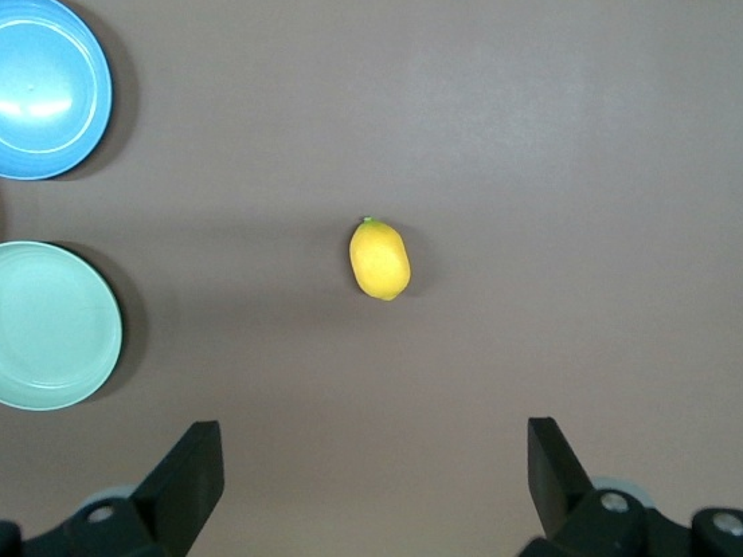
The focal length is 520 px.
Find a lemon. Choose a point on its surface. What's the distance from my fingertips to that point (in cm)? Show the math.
Where the fingertips would meet: pixel (376, 426), depth ≈ 16.4 cm
Lemon: pixel (378, 254), depth ≈ 54.1 cm
Ahead = object depth - fingertip depth = 54.1 - 16.4 = 37.7 cm
Right of the fingertips ≈ -2.2 cm
Down from the fingertips ≈ -4.2 cm
Total distance = √(ahead² + right² + down²) = √(37.7² + (-2.2)² + (-4.2)²) = 38.0 cm
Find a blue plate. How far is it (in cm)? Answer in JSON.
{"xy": [45, 79], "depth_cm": 56.0}
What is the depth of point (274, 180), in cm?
58.6
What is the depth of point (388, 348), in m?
0.61
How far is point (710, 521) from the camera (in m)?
0.10
